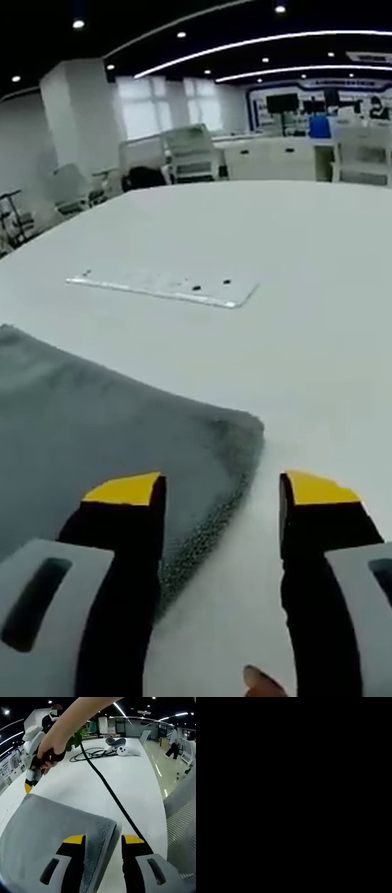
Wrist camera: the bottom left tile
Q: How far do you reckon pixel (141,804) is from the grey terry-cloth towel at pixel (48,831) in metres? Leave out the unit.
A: 0.226
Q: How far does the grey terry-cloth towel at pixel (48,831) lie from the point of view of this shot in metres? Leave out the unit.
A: 0.162
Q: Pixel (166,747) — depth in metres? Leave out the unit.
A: 3.139
